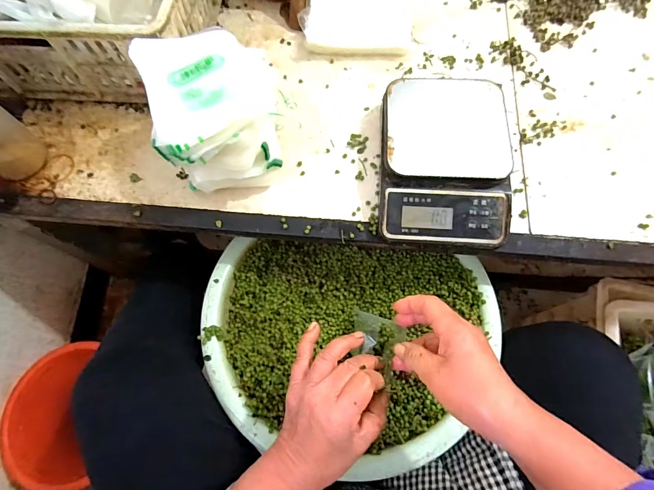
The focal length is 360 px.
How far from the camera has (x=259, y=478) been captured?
313 mm

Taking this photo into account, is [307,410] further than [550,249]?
No

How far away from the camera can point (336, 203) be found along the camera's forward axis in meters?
0.462

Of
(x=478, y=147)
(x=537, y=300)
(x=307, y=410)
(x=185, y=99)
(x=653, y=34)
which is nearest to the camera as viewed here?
(x=307, y=410)

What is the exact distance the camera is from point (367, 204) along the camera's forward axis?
460 mm

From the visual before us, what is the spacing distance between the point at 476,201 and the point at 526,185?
0.093 m

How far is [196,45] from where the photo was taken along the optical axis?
1.321 ft

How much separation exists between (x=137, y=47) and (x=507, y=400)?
48.4cm

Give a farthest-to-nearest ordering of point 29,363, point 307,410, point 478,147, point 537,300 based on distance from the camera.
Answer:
point 537,300, point 29,363, point 478,147, point 307,410

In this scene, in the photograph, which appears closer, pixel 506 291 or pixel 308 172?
pixel 308 172

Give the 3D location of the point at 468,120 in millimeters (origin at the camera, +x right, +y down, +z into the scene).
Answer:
(175, -154, 445)

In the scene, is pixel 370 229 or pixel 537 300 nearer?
pixel 370 229

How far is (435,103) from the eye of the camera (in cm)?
45.5

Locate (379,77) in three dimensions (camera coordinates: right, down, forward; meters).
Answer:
(0.078, -0.249, 0.535)

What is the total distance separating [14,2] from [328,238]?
46.3 cm

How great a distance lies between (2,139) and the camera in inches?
17.43

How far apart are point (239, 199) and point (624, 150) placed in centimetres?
51.0

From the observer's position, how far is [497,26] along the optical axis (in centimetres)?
56.3

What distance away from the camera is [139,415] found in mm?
407

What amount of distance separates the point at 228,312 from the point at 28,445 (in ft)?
1.747

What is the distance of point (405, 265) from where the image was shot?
20.68 inches

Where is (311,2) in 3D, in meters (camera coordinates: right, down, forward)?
(-0.024, -0.371, 0.549)

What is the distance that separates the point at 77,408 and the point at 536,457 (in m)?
0.412
